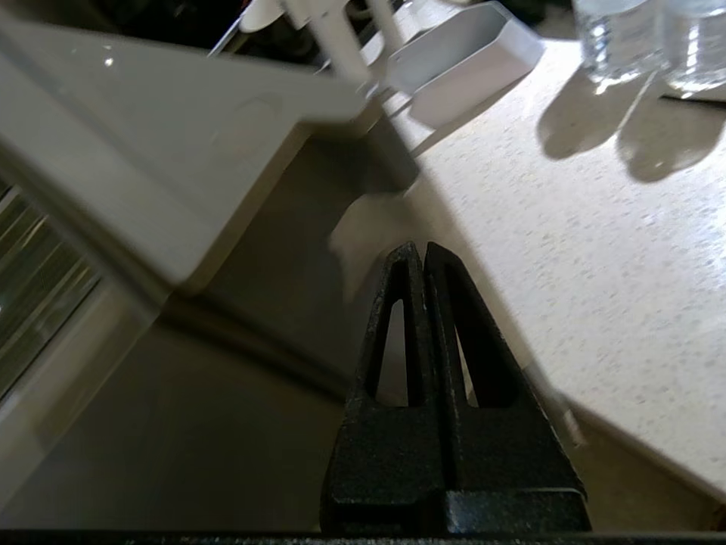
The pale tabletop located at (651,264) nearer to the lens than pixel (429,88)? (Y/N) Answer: Y
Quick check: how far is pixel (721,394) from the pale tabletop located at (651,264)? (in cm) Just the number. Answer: 10.5
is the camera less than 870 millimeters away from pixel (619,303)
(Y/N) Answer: Y
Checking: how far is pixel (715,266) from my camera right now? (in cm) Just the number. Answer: 34.4
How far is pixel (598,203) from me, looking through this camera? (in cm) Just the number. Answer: 41.0
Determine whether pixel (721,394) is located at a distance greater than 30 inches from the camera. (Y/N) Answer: N
